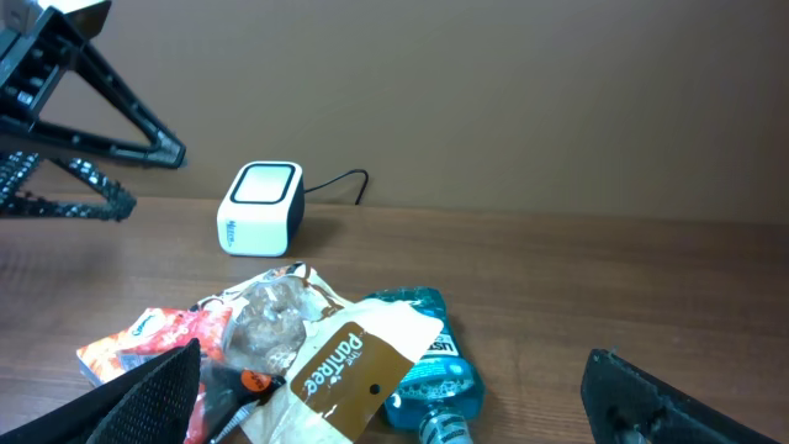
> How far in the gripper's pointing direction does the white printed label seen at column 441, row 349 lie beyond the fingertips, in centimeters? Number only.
16.3
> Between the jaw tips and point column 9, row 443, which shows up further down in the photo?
Point column 9, row 443
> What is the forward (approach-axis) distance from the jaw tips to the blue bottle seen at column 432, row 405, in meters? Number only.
0.121
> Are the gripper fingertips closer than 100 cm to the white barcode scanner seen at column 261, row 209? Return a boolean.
True
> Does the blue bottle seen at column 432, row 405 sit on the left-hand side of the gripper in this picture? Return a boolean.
False
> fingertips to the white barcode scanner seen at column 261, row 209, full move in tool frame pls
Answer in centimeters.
left: 15.9, down: 11.7, forward: 37.3
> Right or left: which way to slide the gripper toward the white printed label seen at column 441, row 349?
right
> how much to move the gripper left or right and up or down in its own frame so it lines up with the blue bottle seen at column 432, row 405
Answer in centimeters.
right: 2.7, down: 15.3
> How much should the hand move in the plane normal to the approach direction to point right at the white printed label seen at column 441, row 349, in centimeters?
right: 3.8, down: 14.4
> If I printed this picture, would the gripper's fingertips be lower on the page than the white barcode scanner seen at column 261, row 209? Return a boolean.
True
